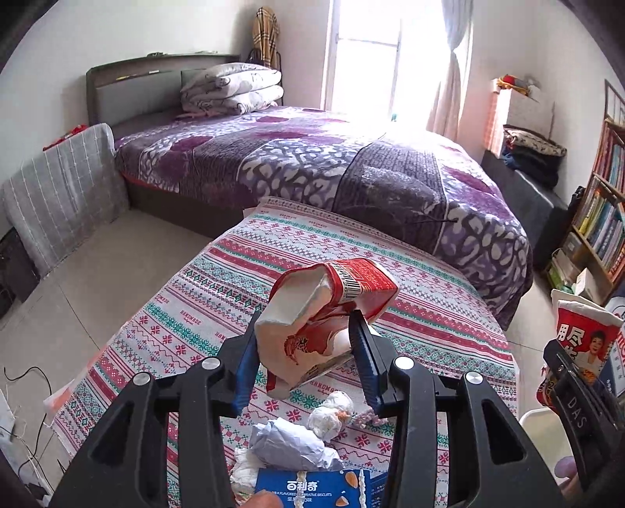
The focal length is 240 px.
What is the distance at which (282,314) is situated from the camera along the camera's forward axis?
10.0cm

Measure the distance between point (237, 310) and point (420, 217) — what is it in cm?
42.6

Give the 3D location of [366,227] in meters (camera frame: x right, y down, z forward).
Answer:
(0.129, -0.069, 0.519)

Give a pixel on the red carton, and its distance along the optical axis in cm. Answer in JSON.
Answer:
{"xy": [328, 313], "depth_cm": 10.4}

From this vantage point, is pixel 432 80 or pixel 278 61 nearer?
pixel 432 80

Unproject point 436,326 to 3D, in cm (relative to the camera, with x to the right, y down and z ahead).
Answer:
(20.3, 10.6, 32.9)

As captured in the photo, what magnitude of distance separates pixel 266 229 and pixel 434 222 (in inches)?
14.60

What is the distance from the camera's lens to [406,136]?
107.6cm

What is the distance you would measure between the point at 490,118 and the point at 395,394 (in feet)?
8.547

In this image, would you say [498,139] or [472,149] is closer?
[498,139]

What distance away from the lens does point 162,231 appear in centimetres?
90.7

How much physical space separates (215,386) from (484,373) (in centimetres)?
38.0

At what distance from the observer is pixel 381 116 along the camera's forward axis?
2.163 m

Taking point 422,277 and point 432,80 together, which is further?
point 432,80

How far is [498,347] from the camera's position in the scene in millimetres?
303

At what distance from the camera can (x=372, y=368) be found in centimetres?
7.5

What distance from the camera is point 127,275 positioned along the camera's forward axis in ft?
2.313

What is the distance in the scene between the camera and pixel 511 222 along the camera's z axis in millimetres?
469
